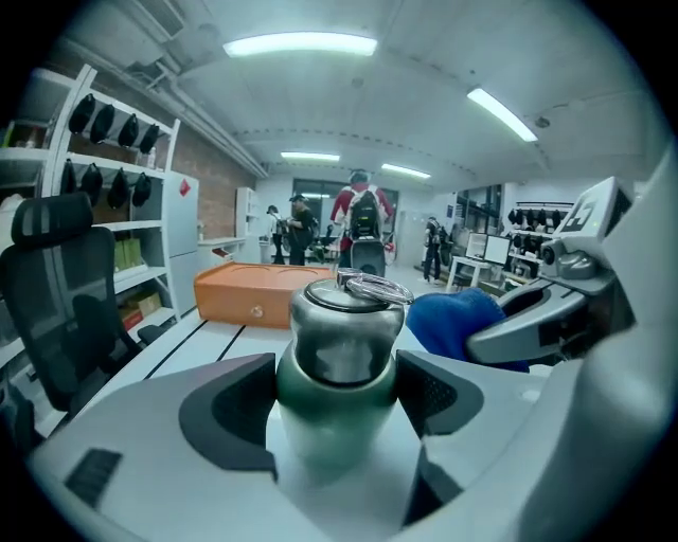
(1) Say the depth of point (397, 148). In meters, please. A rough figure will do.
Solution: Roughly 2.8 m.
(2) What's the depth to point (283, 185) in meters? A rough figure will do.
Solution: I'd estimate 4.4 m.
(3) I'm trying to tell which is farther from the camera, the bottle at (338, 371) or point (307, 127).
Solution: Point (307, 127) is more distant.
(4) what is distance of point (212, 329) to the camera
In meters, please. A rough figure will do.
Solution: Its depth is about 0.2 m.
